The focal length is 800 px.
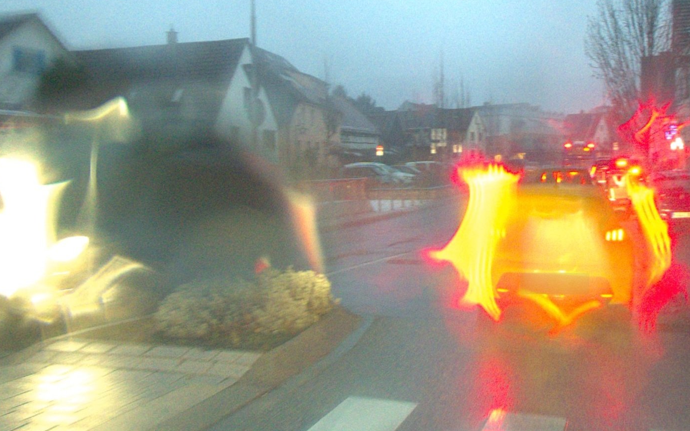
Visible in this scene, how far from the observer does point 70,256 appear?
893 cm

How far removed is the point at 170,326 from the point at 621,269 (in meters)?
4.50

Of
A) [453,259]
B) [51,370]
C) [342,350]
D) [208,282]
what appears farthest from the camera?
[453,259]

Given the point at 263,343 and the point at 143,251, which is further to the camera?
the point at 143,251

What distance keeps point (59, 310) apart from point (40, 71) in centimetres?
2956

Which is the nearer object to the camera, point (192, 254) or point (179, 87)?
point (192, 254)

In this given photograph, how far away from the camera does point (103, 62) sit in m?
54.2

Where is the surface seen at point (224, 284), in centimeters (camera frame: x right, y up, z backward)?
(-114, -63, -775)

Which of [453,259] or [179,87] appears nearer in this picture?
[453,259]

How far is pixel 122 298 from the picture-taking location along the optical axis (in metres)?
9.19

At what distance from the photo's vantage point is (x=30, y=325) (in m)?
8.83

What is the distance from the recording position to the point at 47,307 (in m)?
8.90

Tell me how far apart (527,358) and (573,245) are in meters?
1.40

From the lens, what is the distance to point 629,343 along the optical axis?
25.6 ft

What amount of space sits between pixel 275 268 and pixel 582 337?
10.5 ft

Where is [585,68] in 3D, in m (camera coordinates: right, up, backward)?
(7.83, 4.56, -25.56)

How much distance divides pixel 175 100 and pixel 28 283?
138 ft

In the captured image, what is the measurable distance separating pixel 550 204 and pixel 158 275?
15.1ft

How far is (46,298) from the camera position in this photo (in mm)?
8747

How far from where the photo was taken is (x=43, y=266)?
8828mm

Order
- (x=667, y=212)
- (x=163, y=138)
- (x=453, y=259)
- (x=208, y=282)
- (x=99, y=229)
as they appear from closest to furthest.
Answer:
(x=208, y=282) → (x=99, y=229) → (x=453, y=259) → (x=667, y=212) → (x=163, y=138)

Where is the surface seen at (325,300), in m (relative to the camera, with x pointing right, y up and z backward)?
(-0.19, -0.80, -8.00)

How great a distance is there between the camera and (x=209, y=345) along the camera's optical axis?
711cm
